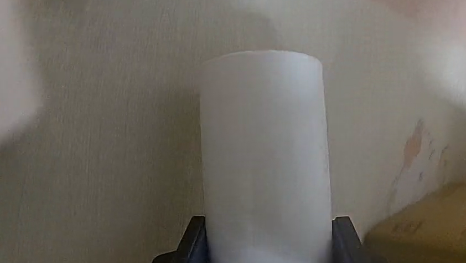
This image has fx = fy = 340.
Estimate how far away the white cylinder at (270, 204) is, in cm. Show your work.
Actual size ≈ 4.0 cm
Endpoints: (205, 207), (330, 202)
Apparent size = √((330 − 205)² + (207 − 202)²) = 125 px
Depth = focal length × actual size ÷ apparent size = 340 × 4.0 ÷ 125 = 10.9 cm
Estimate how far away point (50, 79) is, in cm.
8.7
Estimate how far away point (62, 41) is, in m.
0.09
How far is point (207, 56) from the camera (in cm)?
13.2
